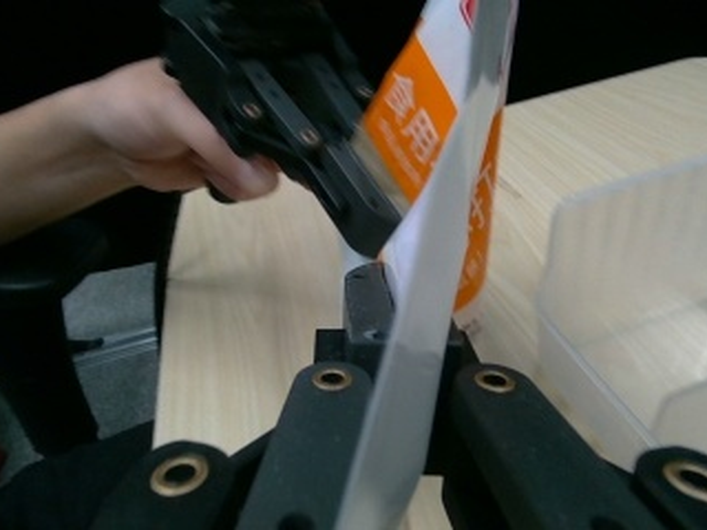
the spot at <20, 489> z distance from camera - 320 mm.
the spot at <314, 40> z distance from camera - 205 mm.
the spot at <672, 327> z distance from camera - 268 mm.
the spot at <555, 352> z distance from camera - 225 mm.
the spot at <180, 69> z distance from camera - 193 mm.
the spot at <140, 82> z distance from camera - 225 mm.
